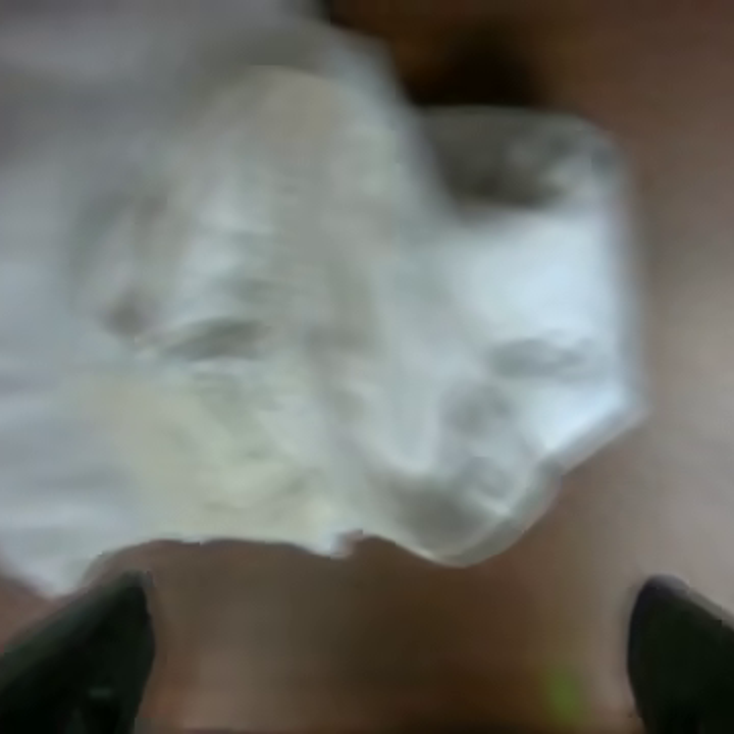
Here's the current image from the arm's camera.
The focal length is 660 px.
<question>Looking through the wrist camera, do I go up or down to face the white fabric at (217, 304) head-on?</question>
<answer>up</answer>
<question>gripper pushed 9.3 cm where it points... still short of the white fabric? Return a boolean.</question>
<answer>false</answer>
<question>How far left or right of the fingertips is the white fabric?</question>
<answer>3.8 cm left</answer>
